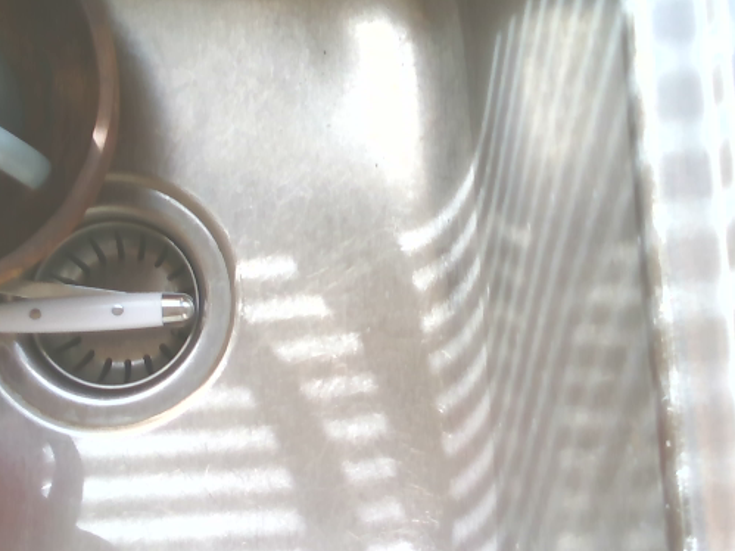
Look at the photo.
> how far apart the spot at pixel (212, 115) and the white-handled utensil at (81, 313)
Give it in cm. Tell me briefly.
Roughly 10.7 cm.
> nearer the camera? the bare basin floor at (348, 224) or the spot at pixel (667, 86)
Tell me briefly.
The spot at pixel (667, 86), by the look of it.
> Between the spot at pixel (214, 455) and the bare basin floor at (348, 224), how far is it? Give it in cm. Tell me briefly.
About 12.0 cm, straight-line.
